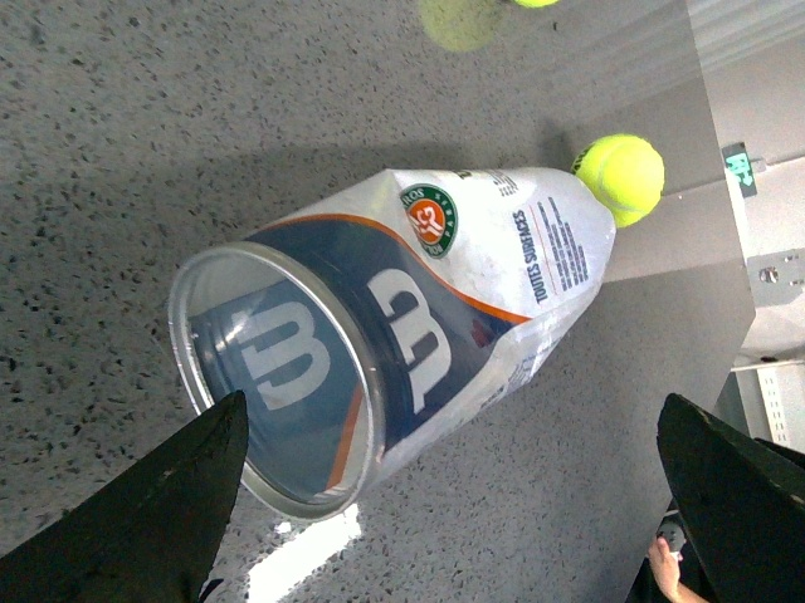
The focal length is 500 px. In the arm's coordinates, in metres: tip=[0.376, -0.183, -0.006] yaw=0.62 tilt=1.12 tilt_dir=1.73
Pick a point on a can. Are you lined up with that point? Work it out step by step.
Can: at (367, 320)
Going straight down, the gripper lands at: (376, 427)
Offset right in the picture ≈ -0.004 m
Offset up in the picture ≈ 0.025 m
Picture right, in the arm's axes = (cos(yaw), sin(yaw)) = (cos(0.62), sin(0.62)) = (0.814, 0.581)
Picture up, in the arm's axes = (-sin(yaw), cos(yaw)) = (-0.581, 0.814)
Move = offset right · picture right + offset up · picture up = -0.004 · (0.814, 0.581) + 0.025 · (-0.581, 0.814) = (-0.018, 0.018) m
New position = tip + move = (0.376, -0.183) + (-0.018, 0.018) = (0.358, -0.165) m
Length of the move = √((-0.018)² + 0.018²) = 0.025 m
Lined up (within 0.02 m)? 0.025 ≥ 0.02, so no
